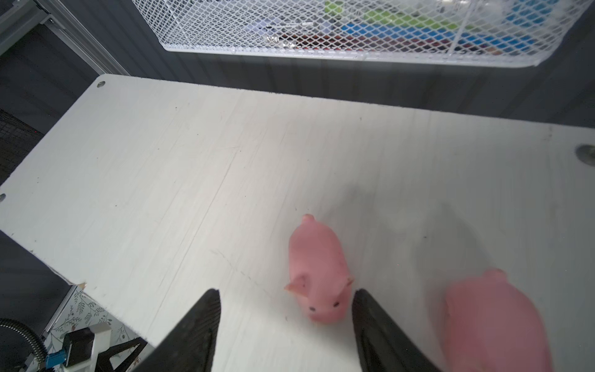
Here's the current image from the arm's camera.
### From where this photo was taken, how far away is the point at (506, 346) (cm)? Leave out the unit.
7.4

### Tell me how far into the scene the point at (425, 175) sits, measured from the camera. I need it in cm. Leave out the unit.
13.4

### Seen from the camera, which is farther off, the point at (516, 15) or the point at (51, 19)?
point at (51, 19)

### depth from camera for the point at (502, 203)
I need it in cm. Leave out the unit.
11.8

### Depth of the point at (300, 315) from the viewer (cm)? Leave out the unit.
11.6

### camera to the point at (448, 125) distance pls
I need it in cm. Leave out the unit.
14.5

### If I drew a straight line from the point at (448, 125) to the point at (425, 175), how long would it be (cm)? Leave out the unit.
4.1

